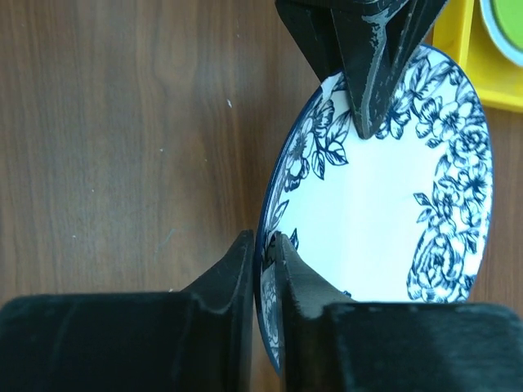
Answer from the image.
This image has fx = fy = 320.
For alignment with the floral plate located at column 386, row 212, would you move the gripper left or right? right
